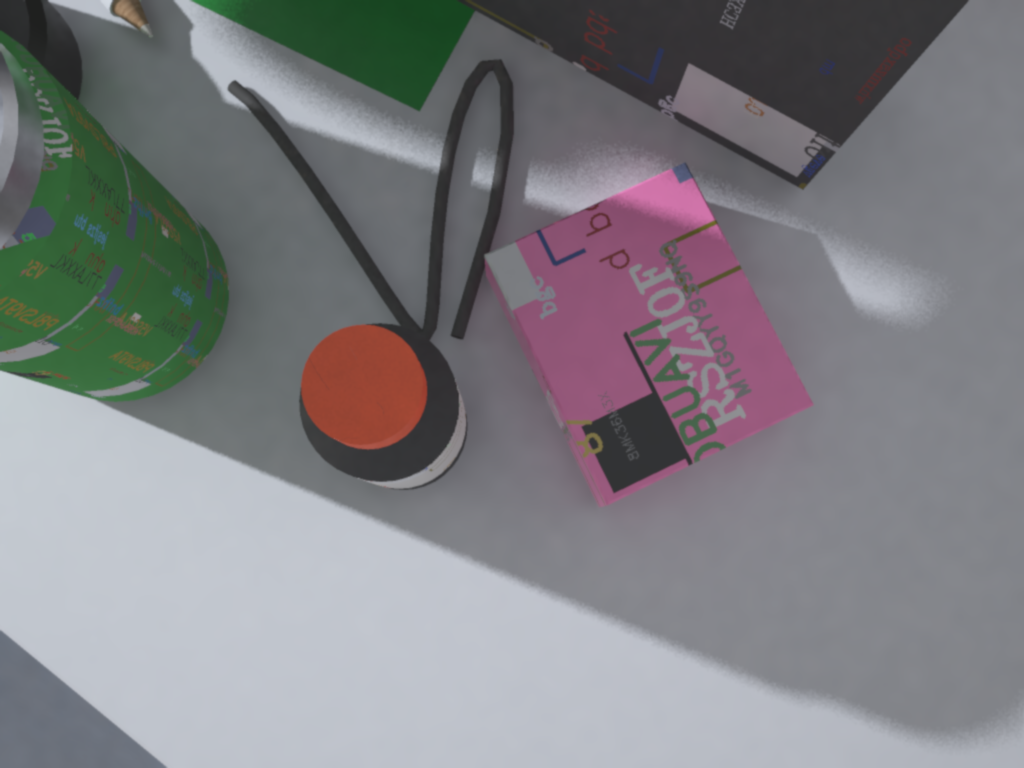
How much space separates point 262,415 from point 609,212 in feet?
0.455

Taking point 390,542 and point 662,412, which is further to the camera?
point 390,542

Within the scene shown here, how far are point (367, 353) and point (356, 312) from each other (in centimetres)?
10.7

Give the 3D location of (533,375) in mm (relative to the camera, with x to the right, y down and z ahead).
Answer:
(8, -3, 338)

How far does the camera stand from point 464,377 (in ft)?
1.107

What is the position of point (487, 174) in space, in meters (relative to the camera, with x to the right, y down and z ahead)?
(-0.009, -0.076, 0.349)

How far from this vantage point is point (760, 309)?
313mm

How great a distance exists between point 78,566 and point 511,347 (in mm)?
167

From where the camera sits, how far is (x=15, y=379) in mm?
336

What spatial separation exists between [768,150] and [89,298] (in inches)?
8.87

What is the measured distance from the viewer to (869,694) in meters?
0.322

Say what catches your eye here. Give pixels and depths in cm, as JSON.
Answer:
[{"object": "bottle", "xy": [383, 406], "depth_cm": 23.5}]

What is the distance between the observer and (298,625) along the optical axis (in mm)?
324

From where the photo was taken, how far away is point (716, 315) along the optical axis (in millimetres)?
312

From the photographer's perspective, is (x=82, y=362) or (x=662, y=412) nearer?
(x=82, y=362)

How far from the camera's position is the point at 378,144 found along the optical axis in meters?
0.350

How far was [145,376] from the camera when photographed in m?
0.306

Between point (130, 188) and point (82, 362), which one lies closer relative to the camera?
point (130, 188)
